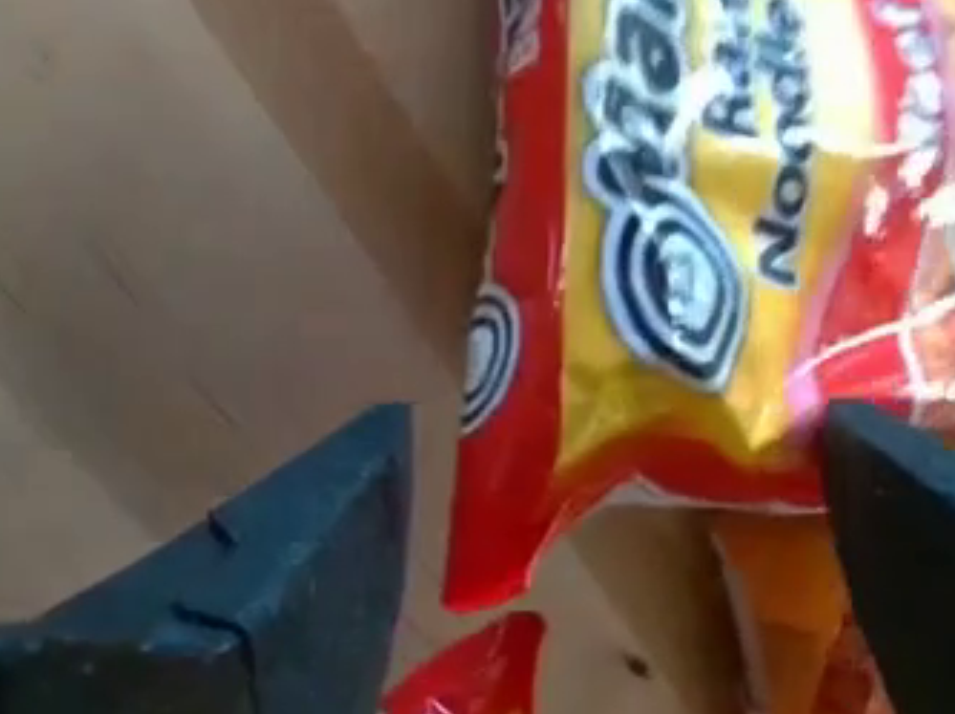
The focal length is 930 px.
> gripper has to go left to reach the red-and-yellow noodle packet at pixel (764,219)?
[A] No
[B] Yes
A
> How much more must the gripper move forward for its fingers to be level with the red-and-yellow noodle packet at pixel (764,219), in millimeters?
11 mm
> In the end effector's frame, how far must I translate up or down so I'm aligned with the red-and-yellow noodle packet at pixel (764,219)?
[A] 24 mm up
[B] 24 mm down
A
